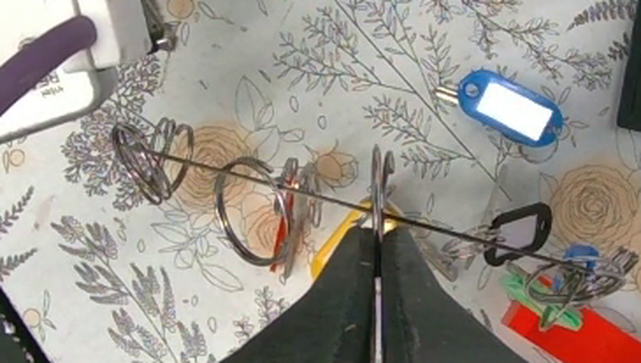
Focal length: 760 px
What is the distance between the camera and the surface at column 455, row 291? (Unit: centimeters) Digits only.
33.3

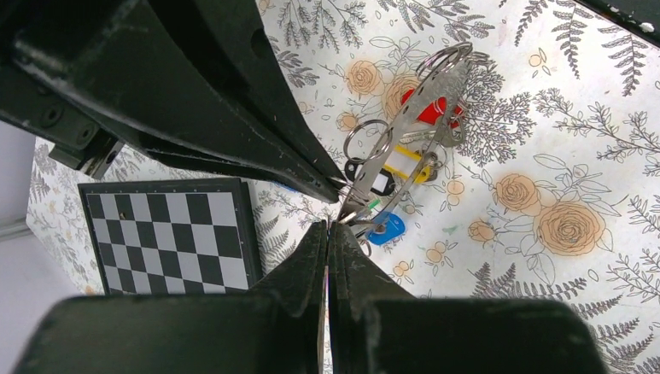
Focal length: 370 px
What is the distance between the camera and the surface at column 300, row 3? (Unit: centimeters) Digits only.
31.4

